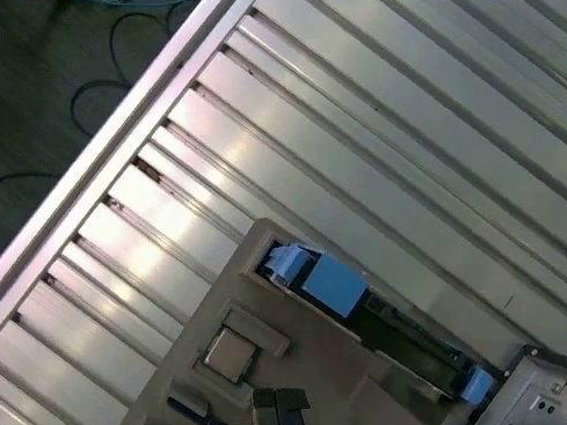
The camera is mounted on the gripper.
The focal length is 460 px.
range the holder at (343, 378) to the disk at (324, 278) ... 18.2 cm
straight-line distance the point at (405, 41) to the point at (102, 316) ... 34.4 cm
the holder at (343, 378) distance from viewpoint ... 36.9 cm
closer one (the point at (470, 0), the disk at (324, 278)) ... the disk at (324, 278)
d_depth(the point at (485, 104), the point at (111, 374)) ... 5.4 cm
